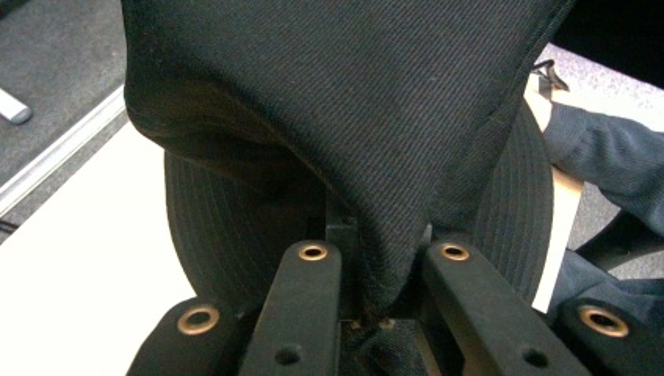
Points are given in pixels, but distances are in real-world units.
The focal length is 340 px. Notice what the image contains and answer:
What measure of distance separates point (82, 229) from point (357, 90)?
47.7 centimetres

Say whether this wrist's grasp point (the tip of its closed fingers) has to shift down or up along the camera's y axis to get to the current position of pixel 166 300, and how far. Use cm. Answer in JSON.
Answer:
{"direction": "down", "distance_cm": 12.2}

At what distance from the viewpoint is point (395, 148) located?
0.07 m

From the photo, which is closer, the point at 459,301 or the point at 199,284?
the point at 459,301

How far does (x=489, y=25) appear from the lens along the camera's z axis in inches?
2.89

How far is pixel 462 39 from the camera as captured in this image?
0.07m

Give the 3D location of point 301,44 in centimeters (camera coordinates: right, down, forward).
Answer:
(-0.7, -3.2, 7.5)

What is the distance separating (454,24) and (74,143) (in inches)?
57.33

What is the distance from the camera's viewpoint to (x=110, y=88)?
128.8cm

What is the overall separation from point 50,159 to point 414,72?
1467mm

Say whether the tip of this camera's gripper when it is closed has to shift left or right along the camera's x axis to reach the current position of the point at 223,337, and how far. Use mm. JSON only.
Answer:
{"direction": "left", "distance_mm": 27}

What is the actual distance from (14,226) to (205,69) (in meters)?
1.39

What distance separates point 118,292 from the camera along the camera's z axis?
393mm

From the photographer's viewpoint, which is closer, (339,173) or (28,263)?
(339,173)

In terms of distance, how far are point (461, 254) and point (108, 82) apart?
1569 millimetres

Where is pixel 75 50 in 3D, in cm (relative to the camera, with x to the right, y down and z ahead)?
(-103.2, -55.3, 135.6)

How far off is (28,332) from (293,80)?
1.561 ft

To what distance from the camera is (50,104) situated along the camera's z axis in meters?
1.25

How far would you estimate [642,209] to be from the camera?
16.90 inches

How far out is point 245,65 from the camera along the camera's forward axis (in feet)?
0.24

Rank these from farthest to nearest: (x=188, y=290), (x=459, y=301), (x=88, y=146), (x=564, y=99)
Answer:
(x=88, y=146)
(x=564, y=99)
(x=188, y=290)
(x=459, y=301)

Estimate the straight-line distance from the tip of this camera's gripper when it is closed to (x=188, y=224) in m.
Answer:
0.09

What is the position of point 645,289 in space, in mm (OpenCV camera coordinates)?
(410, 132, 442)

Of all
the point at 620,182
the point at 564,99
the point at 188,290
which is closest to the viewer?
the point at 188,290

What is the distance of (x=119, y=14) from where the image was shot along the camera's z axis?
1452 millimetres

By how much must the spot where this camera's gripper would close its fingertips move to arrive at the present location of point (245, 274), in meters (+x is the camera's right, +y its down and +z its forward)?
(-0.046, 0.029, 0.030)
